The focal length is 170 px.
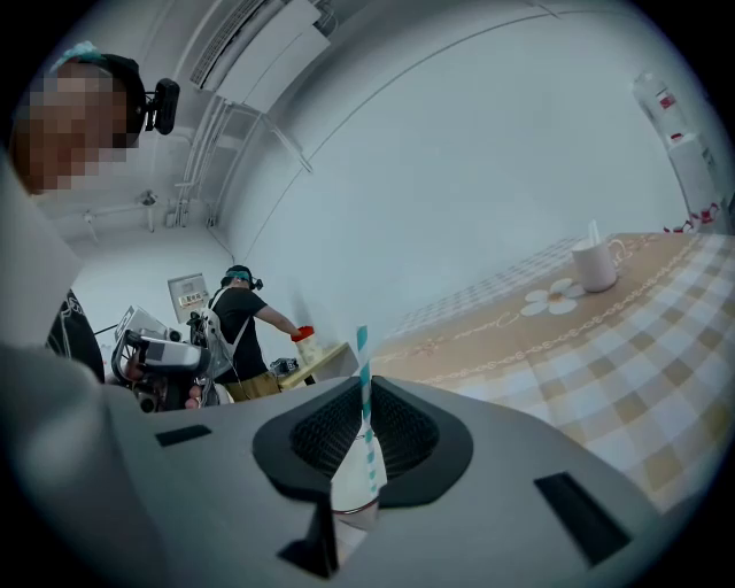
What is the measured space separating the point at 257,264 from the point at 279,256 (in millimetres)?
474

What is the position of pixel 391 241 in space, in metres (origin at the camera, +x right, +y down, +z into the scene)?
(0.142, -0.304, 1.031)

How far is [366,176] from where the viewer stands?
3.255 feet

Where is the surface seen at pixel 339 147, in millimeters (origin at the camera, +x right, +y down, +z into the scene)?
(-201, -1023, 1018)

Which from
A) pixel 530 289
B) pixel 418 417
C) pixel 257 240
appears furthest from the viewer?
pixel 257 240

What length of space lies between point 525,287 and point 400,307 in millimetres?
749

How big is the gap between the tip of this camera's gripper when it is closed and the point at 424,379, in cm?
29.3

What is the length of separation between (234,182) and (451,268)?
2.594 metres

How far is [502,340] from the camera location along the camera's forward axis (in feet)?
0.962

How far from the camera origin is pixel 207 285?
176.2cm

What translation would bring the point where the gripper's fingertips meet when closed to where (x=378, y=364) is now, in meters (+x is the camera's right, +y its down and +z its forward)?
(0.041, 0.185, 0.432)

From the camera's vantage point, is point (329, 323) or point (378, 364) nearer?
point (378, 364)

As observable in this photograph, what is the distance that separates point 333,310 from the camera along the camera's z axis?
1.396 meters

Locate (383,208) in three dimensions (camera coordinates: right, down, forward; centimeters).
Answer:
(9.3, -50.9, 100.2)

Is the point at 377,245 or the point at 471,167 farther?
the point at 377,245

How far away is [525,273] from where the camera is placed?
1.661 ft

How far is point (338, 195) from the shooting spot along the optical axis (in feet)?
3.682

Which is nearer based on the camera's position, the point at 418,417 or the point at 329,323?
the point at 418,417

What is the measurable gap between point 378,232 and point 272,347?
6.751 ft

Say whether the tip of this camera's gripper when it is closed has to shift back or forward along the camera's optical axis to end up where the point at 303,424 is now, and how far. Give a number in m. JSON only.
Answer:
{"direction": "back", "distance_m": 0.048}

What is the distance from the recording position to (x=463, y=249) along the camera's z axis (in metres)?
0.846

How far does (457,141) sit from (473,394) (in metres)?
1.125

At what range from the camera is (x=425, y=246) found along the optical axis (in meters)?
0.941

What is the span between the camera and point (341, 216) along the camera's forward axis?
1.150m

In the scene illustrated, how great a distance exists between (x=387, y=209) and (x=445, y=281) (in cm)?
54.7

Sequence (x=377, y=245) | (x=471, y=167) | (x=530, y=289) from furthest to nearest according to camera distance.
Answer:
(x=377, y=245) → (x=471, y=167) → (x=530, y=289)

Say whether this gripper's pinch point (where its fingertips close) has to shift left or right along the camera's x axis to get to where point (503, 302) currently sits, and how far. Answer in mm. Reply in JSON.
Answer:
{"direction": "right", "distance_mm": 405}
